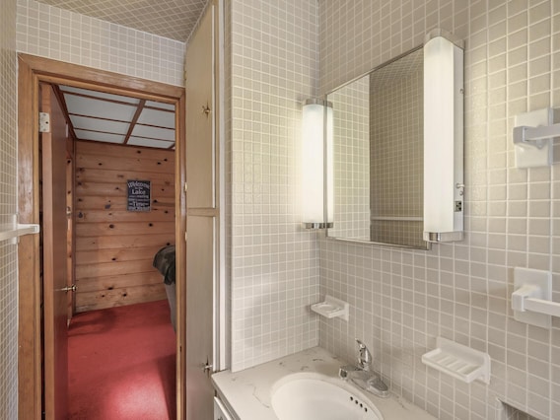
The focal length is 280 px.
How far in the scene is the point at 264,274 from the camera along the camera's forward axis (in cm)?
116

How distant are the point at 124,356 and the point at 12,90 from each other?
8.18 feet

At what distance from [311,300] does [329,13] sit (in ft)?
4.18

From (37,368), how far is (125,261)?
9.76 feet

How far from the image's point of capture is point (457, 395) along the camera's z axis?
31.4 inches

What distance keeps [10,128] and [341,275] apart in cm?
157

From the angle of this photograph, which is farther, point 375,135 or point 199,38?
point 199,38

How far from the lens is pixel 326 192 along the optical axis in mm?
1215

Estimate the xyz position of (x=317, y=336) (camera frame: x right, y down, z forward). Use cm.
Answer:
(17, 58, 130)

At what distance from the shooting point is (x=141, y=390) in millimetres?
2181

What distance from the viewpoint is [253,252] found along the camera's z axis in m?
1.13

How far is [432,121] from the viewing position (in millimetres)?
786

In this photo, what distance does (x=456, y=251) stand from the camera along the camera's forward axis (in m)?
0.80

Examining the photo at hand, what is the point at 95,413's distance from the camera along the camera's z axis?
1.94m

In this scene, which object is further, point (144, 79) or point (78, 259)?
point (78, 259)

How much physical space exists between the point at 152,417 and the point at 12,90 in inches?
83.1

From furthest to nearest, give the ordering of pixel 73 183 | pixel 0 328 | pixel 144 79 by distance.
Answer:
pixel 73 183 → pixel 144 79 → pixel 0 328

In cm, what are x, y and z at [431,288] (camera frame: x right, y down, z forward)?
(45, 23, 86)

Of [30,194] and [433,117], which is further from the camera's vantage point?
[30,194]

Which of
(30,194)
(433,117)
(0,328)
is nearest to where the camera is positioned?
(433,117)

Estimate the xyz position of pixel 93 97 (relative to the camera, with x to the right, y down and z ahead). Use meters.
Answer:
(-1.54, -0.93, 2.26)

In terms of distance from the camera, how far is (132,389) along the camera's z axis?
2193mm

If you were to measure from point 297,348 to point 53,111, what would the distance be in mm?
1752
